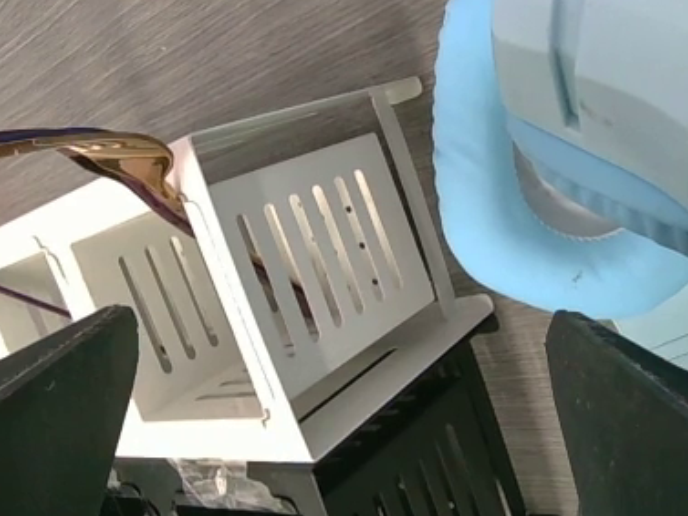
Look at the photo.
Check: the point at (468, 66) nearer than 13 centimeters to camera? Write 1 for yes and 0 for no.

0

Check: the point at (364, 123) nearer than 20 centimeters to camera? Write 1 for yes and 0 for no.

0

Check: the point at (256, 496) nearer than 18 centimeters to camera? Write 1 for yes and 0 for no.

0

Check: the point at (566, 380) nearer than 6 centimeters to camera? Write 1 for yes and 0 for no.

0

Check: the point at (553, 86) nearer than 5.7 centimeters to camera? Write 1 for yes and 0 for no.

0

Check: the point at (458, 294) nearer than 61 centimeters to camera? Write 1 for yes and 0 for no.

1

